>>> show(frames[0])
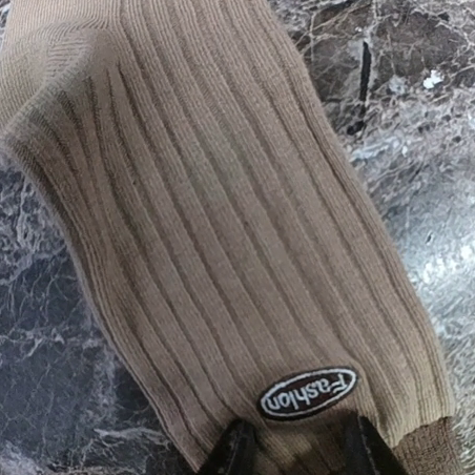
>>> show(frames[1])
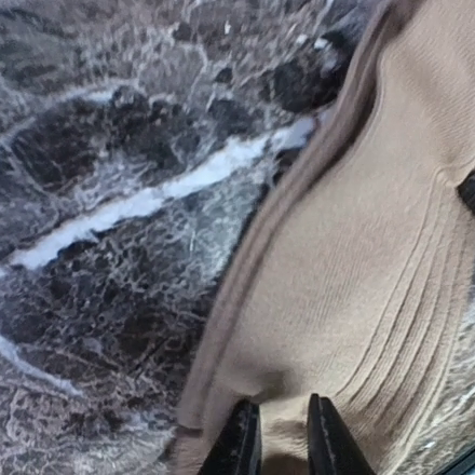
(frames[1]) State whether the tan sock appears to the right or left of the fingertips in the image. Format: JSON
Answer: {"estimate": "right"}
